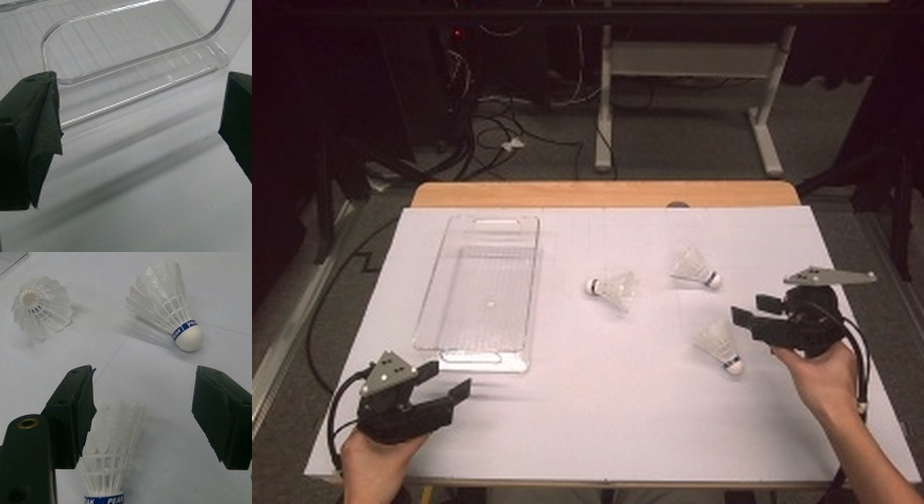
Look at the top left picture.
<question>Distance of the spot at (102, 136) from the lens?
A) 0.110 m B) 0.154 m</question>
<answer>B) 0.154 m</answer>
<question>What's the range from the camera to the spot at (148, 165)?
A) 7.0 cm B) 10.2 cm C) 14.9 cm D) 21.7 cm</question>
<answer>C) 14.9 cm</answer>
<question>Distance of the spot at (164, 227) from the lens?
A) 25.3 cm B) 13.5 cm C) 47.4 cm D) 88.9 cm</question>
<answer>B) 13.5 cm</answer>
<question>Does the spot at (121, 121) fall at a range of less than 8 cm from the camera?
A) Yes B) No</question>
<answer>B) No</answer>
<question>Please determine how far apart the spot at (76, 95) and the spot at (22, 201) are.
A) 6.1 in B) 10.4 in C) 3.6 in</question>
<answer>C) 3.6 in</answer>
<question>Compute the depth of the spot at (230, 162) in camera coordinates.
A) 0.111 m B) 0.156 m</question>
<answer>B) 0.156 m</answer>
